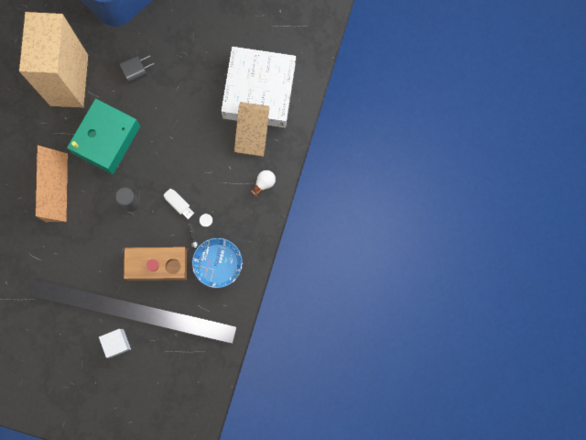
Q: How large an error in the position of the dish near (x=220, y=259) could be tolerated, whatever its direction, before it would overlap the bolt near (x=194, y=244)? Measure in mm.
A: 6 mm.
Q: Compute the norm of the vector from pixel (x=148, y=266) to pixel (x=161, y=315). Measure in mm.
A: 73 mm.
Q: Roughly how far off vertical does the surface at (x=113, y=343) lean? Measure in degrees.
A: 90 degrees.
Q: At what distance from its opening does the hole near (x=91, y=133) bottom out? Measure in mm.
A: 10 mm.
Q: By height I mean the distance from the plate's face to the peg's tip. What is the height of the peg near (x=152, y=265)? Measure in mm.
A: 6 mm.
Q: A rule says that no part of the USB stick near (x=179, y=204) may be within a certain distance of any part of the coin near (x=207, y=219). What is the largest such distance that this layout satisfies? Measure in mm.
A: 10 mm.
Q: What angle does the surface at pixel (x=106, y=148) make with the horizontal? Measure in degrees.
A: 0 degrees.
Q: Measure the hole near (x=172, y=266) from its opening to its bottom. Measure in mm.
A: 15 mm.
